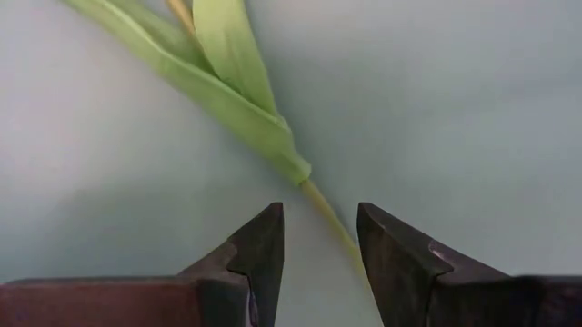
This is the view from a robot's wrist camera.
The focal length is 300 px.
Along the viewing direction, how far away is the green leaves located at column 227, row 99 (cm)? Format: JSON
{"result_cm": 9.1}
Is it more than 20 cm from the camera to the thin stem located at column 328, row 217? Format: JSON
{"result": false}
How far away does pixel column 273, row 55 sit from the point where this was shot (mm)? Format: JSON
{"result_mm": 92}
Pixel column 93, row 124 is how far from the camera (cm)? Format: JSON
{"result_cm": 9.0}
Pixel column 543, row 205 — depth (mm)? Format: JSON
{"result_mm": 126}
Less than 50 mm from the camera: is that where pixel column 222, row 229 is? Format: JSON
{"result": false}
